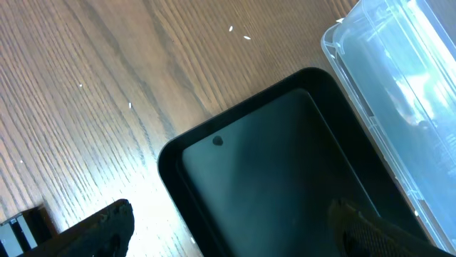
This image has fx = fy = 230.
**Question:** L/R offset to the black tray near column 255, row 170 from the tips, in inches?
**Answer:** 1.1 in right, approximately.

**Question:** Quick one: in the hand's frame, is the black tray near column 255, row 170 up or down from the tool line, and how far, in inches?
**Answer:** Move 3.1 in down.

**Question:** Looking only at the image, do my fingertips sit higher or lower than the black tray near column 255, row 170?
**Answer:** The fingertips are lower in the image.

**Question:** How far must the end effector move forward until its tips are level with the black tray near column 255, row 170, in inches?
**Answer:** Around 5.4 in to go.

